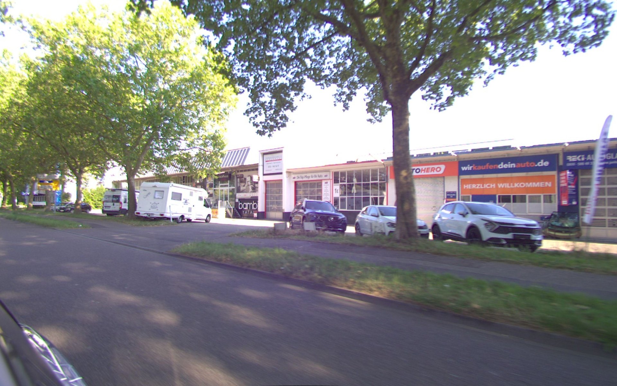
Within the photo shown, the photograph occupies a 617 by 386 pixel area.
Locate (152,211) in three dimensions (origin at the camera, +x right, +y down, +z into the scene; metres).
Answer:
(-10.17, 1.27, 21.55)

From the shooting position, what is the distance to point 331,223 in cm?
1315

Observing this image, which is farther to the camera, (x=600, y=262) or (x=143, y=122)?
(x=143, y=122)

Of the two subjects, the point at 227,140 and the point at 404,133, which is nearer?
the point at 404,133

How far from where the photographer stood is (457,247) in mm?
7973

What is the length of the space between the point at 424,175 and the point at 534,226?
598 inches

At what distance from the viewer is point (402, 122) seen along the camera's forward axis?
31.1 feet

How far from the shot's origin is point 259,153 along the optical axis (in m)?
41.9

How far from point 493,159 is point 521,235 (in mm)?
13329

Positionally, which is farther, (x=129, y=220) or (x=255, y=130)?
(x=129, y=220)

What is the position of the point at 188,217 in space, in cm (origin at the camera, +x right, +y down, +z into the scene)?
(-875, 193, 2434)

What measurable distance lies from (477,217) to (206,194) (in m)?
21.3

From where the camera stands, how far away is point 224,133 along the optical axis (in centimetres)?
2786

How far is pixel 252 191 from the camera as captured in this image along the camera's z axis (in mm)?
37033

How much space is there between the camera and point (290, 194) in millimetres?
32980

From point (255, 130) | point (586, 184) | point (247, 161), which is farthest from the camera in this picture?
point (247, 161)

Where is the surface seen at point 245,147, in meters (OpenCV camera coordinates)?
(-7.61, -5.57, 41.77)

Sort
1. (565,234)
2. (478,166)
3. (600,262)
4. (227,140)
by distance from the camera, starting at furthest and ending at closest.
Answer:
(227,140)
(478,166)
(565,234)
(600,262)

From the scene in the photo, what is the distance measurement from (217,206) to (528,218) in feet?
121

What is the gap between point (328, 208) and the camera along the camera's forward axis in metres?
14.2

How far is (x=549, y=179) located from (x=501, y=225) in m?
13.3

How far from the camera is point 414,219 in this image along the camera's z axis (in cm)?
918

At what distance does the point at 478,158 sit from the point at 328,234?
1482cm
